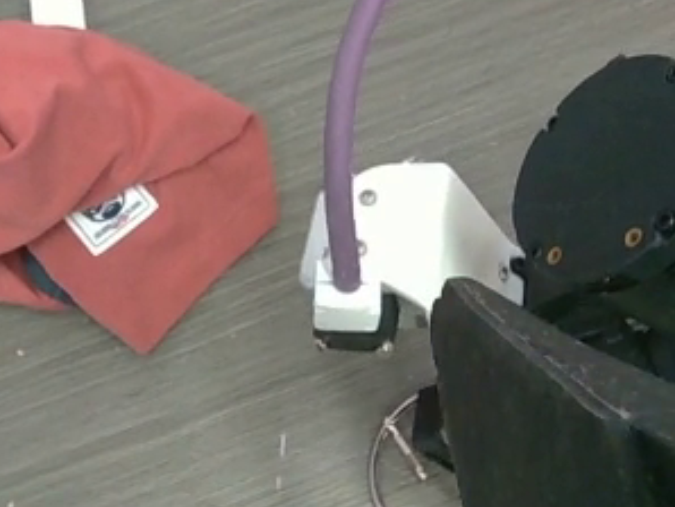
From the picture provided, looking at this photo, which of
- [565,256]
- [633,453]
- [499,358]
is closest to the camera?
[633,453]

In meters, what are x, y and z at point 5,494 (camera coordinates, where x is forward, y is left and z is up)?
(0.410, 0.157, -0.114)

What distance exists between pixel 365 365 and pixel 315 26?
0.643ft

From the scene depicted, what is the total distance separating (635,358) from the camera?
10.09 inches

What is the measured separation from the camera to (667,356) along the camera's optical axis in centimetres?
25.2

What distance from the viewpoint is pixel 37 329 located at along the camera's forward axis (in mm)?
436

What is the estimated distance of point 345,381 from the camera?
43.8 centimetres

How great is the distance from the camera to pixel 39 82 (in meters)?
0.367

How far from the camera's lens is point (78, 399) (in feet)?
1.400

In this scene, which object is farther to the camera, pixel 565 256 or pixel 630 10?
pixel 630 10

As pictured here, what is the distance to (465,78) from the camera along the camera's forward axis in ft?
1.631

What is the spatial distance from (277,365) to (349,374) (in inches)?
1.38

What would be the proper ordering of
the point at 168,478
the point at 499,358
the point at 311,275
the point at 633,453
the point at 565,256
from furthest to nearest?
the point at 168,478, the point at 311,275, the point at 565,256, the point at 499,358, the point at 633,453

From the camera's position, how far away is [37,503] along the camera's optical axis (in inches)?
16.12

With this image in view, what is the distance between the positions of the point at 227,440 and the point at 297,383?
1.70 inches

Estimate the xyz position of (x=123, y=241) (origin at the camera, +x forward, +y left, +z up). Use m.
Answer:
(0.416, 0.102, 0.006)

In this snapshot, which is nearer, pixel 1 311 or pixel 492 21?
pixel 1 311

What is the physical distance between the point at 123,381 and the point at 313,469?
100 mm

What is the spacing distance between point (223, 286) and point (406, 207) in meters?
0.196

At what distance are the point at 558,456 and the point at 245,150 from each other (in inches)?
13.50

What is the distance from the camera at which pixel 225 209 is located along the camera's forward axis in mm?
439

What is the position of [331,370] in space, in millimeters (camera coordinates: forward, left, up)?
(439, 4, -56)
